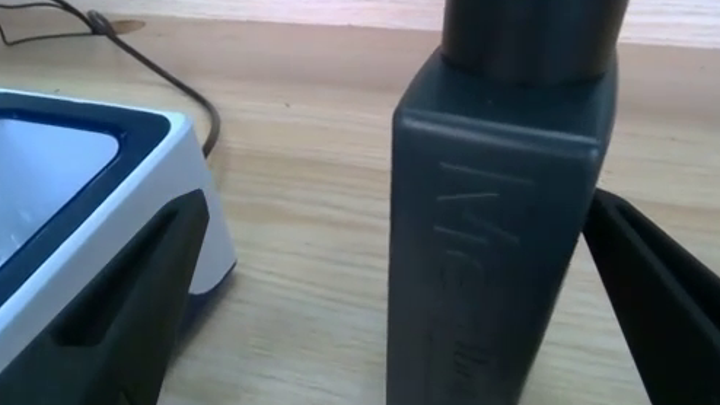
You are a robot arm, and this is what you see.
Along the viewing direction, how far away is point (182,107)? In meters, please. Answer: Close to 0.315 meters.
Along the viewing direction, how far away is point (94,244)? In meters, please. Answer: Close to 0.118 meters.
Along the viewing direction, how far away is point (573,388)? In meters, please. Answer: Close to 0.147 meters.
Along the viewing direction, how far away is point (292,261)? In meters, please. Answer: Close to 0.197 meters.
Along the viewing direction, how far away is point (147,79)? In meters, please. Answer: Close to 0.357 meters.
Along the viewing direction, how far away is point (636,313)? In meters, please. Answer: Close to 0.093 meters.
